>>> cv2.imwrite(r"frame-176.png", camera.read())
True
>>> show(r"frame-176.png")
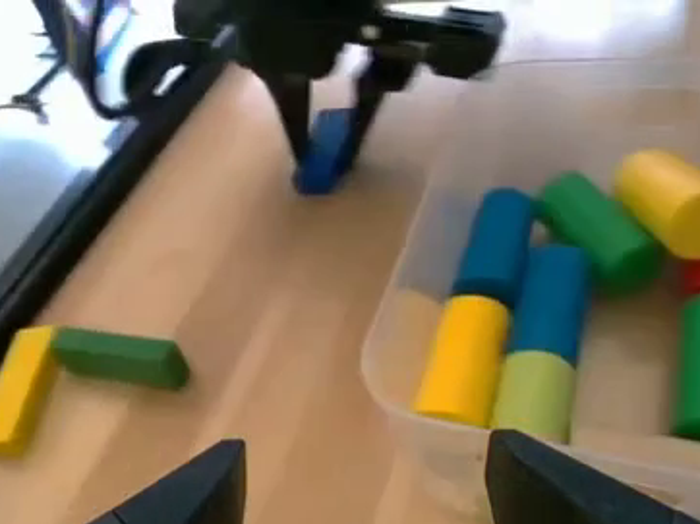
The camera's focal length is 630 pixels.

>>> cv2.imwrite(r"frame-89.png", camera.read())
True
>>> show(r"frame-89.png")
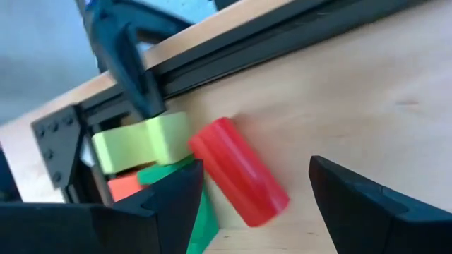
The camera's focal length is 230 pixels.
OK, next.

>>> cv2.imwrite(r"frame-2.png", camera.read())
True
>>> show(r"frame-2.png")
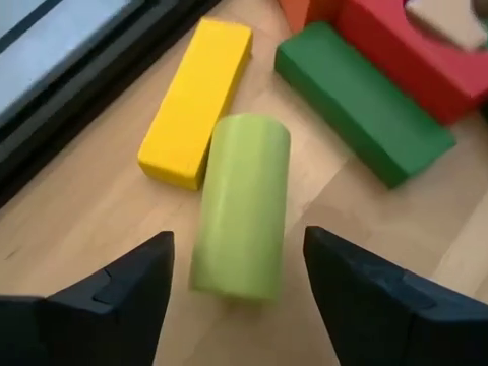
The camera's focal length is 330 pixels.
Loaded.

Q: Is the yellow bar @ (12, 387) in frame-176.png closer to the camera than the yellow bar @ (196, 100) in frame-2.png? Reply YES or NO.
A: NO
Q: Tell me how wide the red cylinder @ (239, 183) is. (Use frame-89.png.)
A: 29 millimetres
